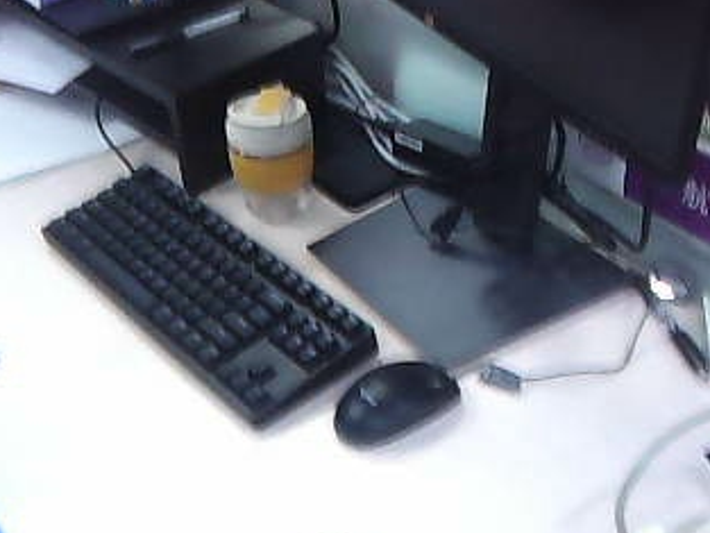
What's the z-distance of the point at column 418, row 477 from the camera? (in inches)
Roughly 31.4 inches.
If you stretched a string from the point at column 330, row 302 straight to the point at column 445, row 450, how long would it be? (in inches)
Roughly 6.7 inches.
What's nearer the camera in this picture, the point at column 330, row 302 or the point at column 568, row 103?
The point at column 568, row 103 is nearer the lens.
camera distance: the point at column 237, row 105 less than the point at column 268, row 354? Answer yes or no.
no
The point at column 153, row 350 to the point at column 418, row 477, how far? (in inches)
roughly 11.0 inches
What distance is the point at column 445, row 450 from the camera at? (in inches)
Roughly 32.2 inches.
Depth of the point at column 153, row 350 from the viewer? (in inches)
36.3 inches.
